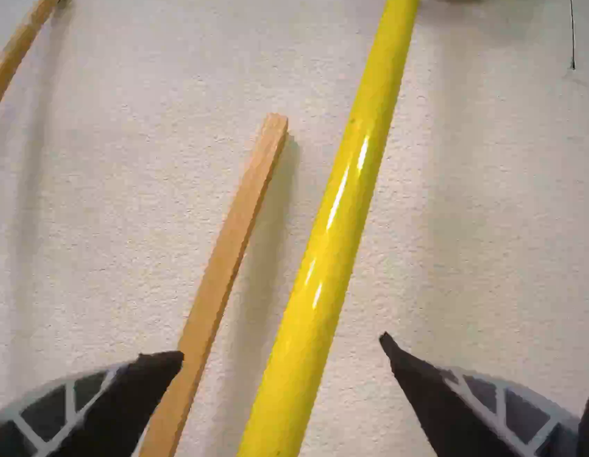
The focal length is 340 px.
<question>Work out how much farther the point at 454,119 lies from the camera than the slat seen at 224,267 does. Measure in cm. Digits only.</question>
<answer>7.1</answer>
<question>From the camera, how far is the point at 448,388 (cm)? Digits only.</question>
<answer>7.8</answer>
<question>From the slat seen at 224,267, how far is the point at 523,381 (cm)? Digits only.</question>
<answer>27.0</answer>
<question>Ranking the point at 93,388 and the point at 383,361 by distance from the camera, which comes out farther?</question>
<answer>point at 383,361</answer>
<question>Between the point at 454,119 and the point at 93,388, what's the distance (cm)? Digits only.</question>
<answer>34.3</answer>
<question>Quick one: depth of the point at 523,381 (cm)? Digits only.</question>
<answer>26.1</answer>
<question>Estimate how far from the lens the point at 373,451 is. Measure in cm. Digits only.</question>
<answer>24.5</answer>
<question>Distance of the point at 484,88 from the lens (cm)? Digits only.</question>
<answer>32.6</answer>
